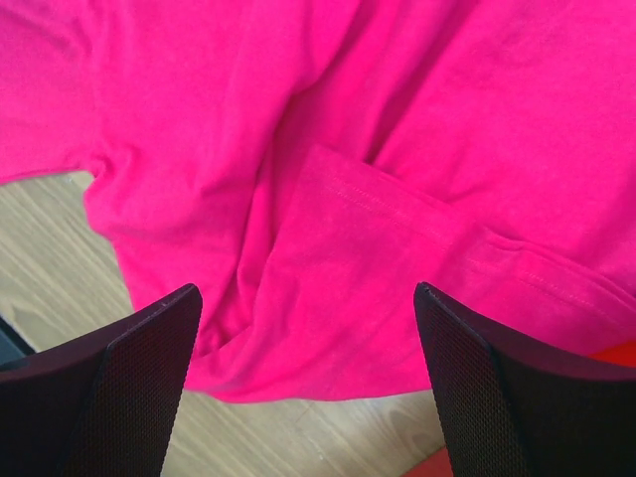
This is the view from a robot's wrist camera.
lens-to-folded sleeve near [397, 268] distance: 26 centimeters
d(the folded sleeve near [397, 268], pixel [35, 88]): 30 centimeters
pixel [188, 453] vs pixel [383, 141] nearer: pixel [383, 141]
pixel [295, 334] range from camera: 28 centimeters
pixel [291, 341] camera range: 28 centimeters
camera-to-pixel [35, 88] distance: 29 centimeters
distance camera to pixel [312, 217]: 26 centimeters
